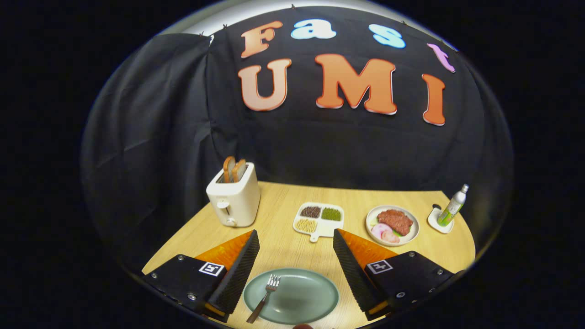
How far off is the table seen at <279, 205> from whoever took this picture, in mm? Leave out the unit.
588

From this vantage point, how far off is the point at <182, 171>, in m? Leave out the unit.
0.68

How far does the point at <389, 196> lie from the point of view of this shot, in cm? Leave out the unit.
61

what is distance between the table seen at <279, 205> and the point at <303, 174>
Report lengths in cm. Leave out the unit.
27

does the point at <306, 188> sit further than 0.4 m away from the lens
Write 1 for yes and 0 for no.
1

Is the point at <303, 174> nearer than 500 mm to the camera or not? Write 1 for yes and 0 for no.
0

